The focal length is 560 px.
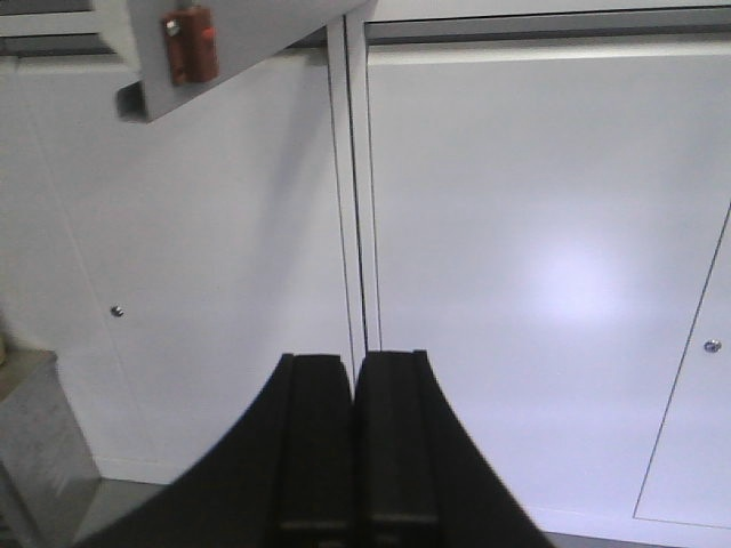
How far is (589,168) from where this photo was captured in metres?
0.649

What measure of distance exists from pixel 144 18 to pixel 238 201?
1.634 feet

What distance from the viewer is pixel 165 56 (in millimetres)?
293

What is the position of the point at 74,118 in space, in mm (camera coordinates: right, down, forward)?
(-365, -172, 751)

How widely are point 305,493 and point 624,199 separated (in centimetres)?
67.5

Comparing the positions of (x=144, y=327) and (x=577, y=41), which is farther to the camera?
(x=144, y=327)

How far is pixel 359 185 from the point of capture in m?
0.720

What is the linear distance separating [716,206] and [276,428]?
70.6 centimetres

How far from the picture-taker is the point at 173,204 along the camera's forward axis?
793 mm

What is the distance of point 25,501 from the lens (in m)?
0.977

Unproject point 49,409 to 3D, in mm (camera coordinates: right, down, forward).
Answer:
(-543, 290, 1023)

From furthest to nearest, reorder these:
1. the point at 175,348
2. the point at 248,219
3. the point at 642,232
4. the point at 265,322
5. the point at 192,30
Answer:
1. the point at 175,348
2. the point at 265,322
3. the point at 248,219
4. the point at 642,232
5. the point at 192,30

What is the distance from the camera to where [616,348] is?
30.30 inches

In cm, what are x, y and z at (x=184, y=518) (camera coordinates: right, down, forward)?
(-1.9, 3.2, 6.6)

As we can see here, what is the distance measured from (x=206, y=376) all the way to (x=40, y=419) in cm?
31.3

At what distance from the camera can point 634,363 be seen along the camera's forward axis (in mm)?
776

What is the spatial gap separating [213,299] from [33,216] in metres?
0.294

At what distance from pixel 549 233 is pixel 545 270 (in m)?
0.055

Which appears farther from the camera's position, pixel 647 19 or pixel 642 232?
pixel 642 232

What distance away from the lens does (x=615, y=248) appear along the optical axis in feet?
2.279

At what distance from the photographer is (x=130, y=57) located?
27.5cm

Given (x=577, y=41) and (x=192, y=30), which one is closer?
(x=192, y=30)

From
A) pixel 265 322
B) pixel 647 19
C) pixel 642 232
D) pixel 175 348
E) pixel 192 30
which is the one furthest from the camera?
pixel 175 348
